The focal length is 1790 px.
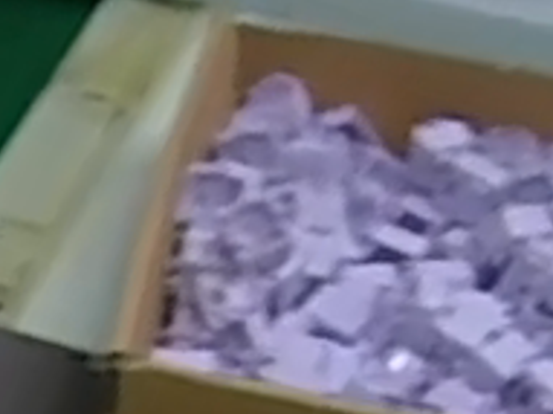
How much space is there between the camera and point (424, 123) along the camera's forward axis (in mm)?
655

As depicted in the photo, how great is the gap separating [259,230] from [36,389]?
0.306ft

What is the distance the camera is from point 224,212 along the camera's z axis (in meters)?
0.58

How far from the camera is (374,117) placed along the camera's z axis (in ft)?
2.15

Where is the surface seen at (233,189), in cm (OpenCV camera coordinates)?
(-1.4, -0.6, 58.9)

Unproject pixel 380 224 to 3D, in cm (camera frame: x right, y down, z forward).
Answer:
(3.7, 0.6, 63.5)

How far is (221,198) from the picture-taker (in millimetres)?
584

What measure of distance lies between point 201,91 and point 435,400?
0.17 meters

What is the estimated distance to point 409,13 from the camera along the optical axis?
774mm

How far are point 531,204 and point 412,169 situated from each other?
4.8cm

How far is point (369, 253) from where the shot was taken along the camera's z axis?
617 millimetres

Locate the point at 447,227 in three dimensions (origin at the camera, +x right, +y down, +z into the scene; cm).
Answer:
(6.0, 0.7, 63.2)

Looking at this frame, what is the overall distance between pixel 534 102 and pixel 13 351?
0.692 feet

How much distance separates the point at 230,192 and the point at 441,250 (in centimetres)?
8.4

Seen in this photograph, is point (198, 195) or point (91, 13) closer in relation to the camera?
point (198, 195)

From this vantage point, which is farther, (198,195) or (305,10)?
(305,10)

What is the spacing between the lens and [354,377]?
21.24 inches

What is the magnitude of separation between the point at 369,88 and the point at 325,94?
0.02 m

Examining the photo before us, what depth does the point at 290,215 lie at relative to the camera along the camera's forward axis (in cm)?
59.0

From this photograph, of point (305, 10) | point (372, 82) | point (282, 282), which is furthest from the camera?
point (305, 10)

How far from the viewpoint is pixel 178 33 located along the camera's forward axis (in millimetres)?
805

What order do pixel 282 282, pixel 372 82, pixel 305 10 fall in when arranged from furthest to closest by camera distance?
pixel 305 10, pixel 372 82, pixel 282 282
